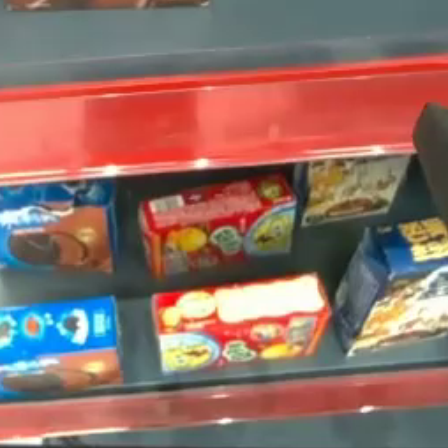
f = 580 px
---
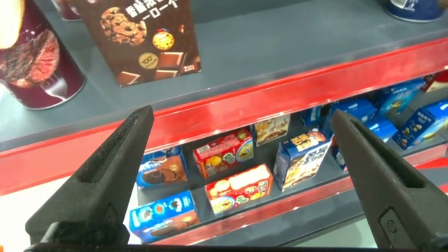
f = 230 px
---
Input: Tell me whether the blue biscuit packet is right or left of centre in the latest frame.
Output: Right.
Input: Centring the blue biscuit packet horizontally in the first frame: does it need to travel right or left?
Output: Right.
